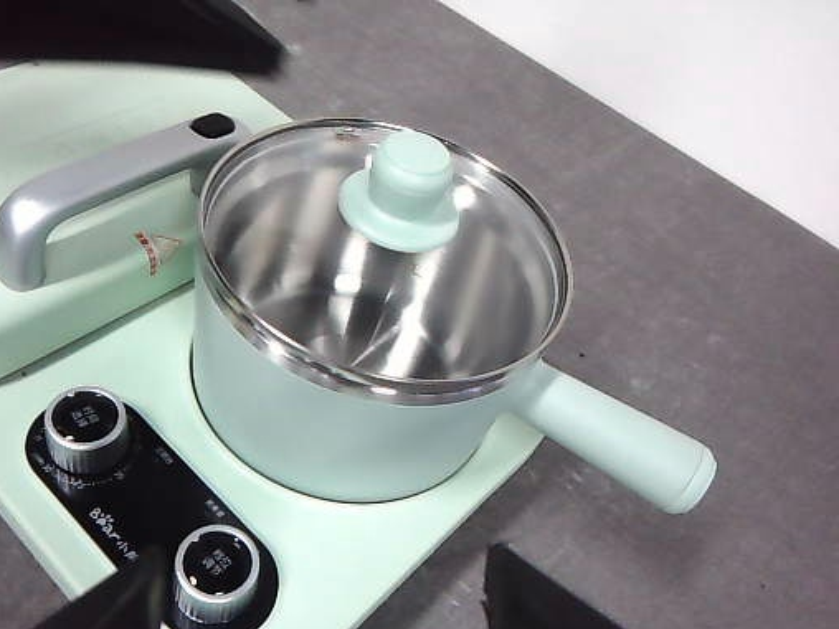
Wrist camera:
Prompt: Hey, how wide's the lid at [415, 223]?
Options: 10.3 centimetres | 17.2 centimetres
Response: 10.3 centimetres

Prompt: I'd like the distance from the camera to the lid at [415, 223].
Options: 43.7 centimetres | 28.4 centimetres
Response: 28.4 centimetres

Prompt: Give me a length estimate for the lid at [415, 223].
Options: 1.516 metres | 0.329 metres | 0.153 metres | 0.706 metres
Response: 0.153 metres

